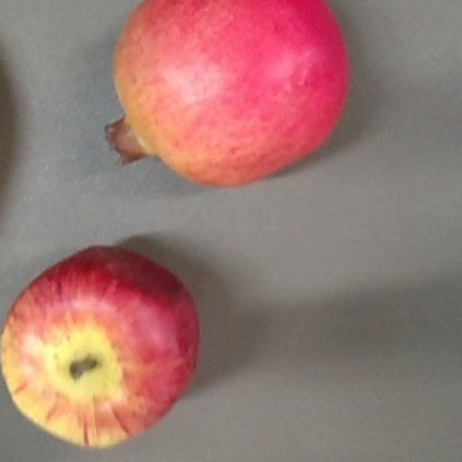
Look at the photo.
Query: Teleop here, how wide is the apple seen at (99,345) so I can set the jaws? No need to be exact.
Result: 6 centimeters.
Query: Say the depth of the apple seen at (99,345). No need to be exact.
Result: 23 centimeters.
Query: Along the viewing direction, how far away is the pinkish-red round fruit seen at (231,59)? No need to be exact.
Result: 20 centimeters.
